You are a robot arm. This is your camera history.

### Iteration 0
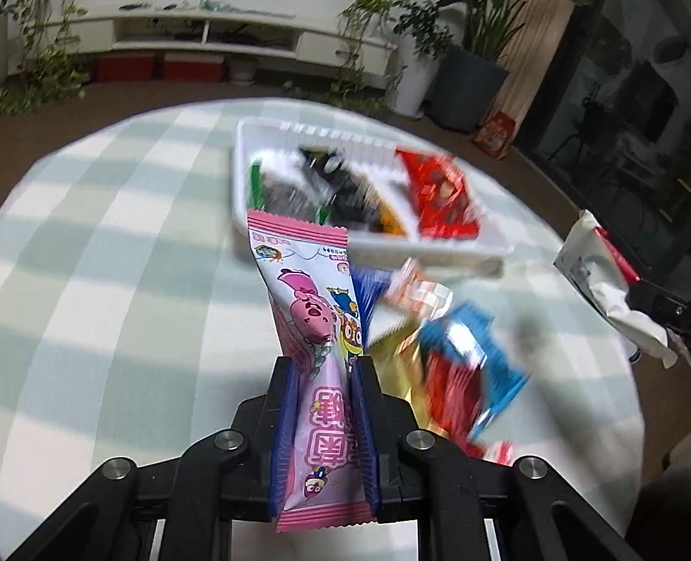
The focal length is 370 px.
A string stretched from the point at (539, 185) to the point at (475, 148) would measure 1.5 feet.
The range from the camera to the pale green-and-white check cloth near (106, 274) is 0.7 feet.

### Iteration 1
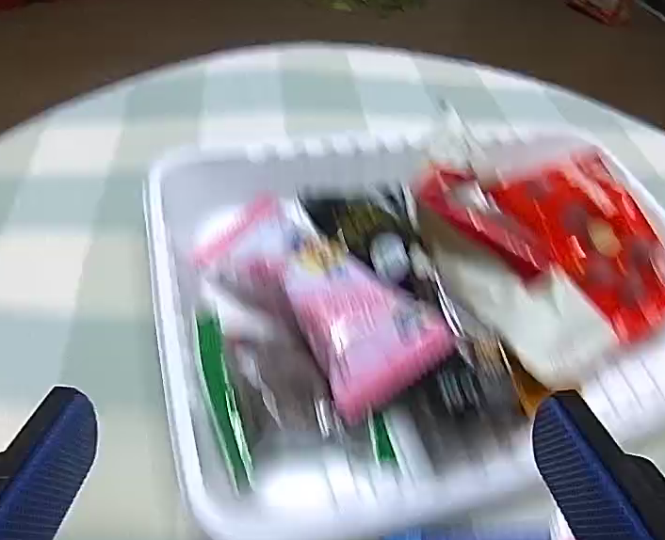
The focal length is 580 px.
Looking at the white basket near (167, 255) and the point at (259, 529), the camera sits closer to the point at (259, 529).
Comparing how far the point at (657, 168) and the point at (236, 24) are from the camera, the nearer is the point at (657, 168).
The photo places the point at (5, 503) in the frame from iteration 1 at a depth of 0.2 feet.

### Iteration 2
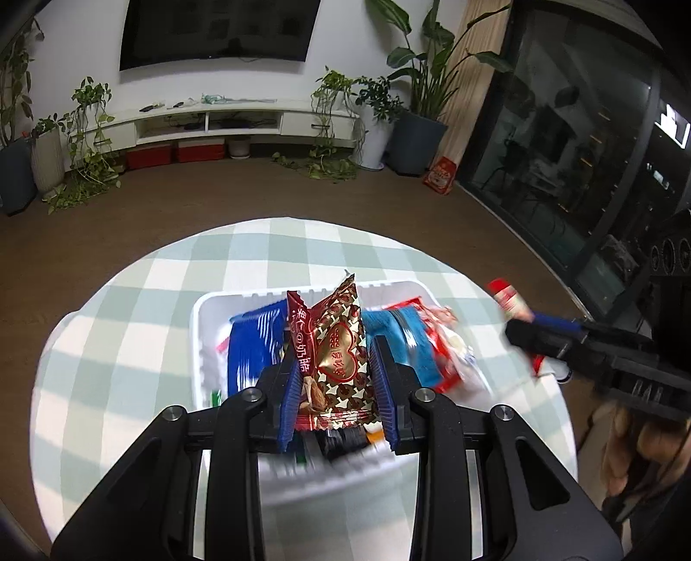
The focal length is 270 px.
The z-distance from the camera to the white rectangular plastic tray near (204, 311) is 0.8 feet.
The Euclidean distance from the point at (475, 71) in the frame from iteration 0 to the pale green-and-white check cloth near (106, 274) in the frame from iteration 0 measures 7.2 feet.
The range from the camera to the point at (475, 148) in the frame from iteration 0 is 6.8 feet.
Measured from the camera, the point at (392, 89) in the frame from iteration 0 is 6.3 feet away.
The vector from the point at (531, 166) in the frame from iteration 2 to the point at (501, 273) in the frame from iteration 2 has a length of 4.1 feet.
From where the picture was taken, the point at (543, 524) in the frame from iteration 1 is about 0.6 feet away.
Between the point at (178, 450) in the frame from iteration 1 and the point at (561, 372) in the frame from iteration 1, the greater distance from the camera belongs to the point at (561, 372) in the frame from iteration 1.
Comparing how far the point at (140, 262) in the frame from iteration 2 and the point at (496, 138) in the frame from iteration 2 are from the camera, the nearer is the point at (140, 262) in the frame from iteration 2.
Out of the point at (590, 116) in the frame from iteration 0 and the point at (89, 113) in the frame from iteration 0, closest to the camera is the point at (89, 113) in the frame from iteration 0.
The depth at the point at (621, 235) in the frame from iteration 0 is 6.2 feet.
